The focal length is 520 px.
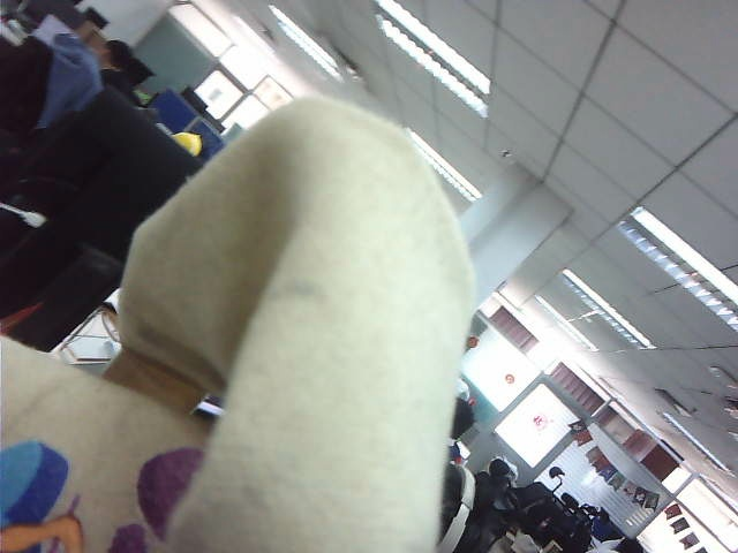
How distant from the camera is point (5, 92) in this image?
2.97 meters

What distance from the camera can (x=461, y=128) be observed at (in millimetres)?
4238

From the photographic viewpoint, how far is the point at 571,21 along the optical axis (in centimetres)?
228.9

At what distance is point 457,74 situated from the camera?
3.56 m

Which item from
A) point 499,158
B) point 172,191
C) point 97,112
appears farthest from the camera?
point 499,158

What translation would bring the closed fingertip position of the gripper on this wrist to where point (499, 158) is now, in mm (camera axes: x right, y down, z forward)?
(966, -986, 4053)

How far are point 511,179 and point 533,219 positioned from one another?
374mm

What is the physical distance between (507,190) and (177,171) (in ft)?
11.29

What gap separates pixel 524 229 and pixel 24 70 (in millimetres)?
3374

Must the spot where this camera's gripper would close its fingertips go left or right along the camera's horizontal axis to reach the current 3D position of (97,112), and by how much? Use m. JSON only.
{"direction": "left", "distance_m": 0.445}

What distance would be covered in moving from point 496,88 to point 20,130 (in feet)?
9.37

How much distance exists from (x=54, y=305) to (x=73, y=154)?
27.4 cm

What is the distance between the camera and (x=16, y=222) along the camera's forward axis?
2.874ft

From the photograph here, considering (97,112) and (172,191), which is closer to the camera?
(97,112)

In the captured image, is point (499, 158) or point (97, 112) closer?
point (97, 112)

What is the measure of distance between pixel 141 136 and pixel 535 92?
8.386 feet

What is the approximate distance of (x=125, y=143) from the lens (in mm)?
897

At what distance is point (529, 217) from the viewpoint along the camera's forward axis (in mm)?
4015

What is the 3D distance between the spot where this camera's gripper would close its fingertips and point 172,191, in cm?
100.0

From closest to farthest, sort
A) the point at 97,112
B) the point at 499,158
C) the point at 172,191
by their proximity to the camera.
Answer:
the point at 97,112 → the point at 172,191 → the point at 499,158

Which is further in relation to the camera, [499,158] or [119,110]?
[499,158]

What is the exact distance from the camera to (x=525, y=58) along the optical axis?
2.77 m

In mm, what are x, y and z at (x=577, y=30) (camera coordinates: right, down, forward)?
(866, -1084, 2302)

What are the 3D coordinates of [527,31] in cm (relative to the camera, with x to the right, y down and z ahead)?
(72.9, -121.0, 258.2)

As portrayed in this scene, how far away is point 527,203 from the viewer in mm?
4039

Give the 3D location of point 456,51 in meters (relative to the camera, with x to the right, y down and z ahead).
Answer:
(0.485, -1.429, 3.309)
